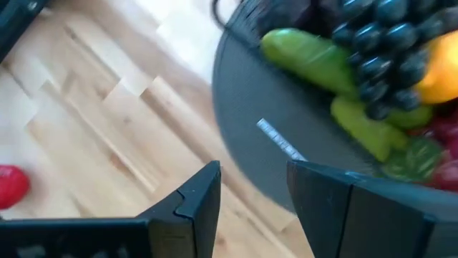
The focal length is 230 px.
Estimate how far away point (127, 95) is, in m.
0.345
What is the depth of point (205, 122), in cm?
32.8
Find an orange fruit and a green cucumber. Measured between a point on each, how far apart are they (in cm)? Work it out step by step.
Orange fruit: at (439, 75), depth ≈ 15.8 cm
Green cucumber: at (308, 53), depth ≈ 19.6 cm
Gap across the image ≈ 8.4 cm
Depth gap = 19.6 - 15.8 = 3.8 cm
Straight-line distance = sqrt(gap across the image^2 + depth gap^2) = sqrt(8.4^2 + 3.8^2) = 9.2 cm
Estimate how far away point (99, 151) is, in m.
0.353
